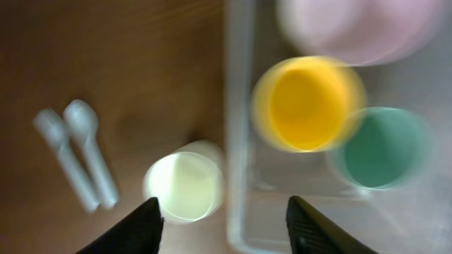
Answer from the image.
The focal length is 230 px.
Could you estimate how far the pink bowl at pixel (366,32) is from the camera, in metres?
Looks like 0.224 m.
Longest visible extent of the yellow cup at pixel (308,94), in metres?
Probably 0.135 m.
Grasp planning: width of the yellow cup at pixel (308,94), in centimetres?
That'd be about 7.7 cm.
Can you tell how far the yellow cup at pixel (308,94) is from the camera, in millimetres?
195 mm from the camera.
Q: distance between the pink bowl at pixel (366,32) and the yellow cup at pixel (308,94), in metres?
~0.099 m
